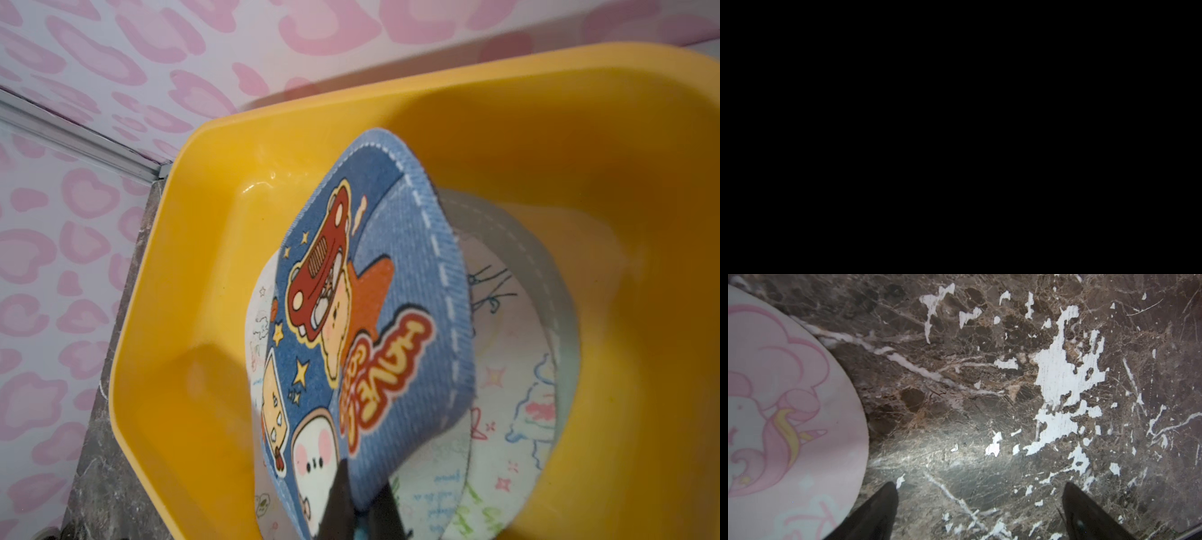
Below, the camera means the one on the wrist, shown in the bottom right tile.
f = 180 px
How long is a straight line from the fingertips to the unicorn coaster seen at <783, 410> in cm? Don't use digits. twelve centimetres
